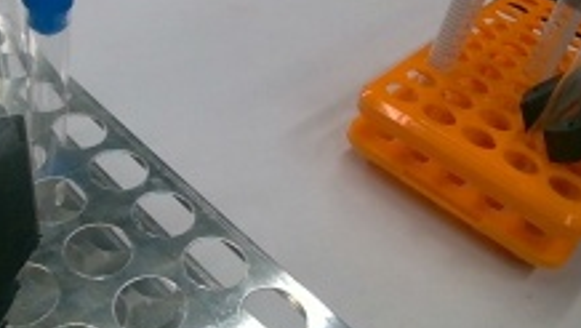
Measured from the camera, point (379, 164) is 31.4 centimeters away.
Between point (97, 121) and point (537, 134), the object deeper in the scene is point (537, 134).
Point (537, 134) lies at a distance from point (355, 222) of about 10.4 centimeters.
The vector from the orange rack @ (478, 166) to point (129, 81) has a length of 20.2 centimeters.
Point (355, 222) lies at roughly 29.7 centimeters from the camera.
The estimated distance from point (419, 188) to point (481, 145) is 3.8 centimeters.
